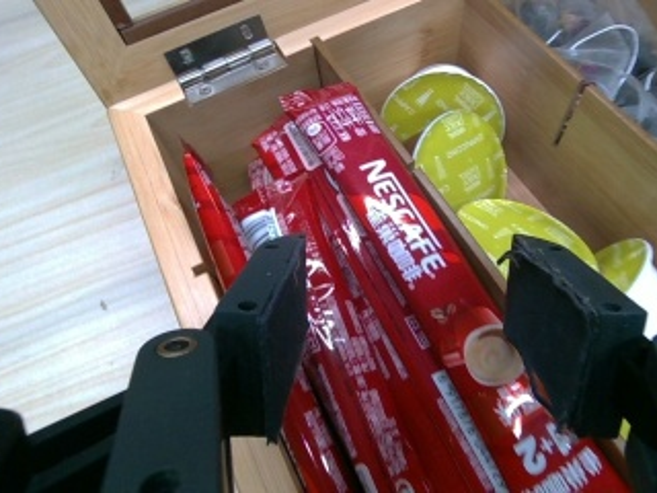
Under 20 centimeters from the camera, the metal hinge? Write 1 for yes and 0 for no.
Answer: 1
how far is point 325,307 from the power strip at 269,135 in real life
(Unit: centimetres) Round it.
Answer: No power strip in view.
Depth reading at the red coffee sticks at 399,298 in centimetres? Round it.
Answer: 12 centimeters.
For my depth test, please say which of point 465,329 and point 1,350 is the farther object.
Answer: Point 1,350.
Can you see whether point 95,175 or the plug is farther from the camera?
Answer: Plug not visible.
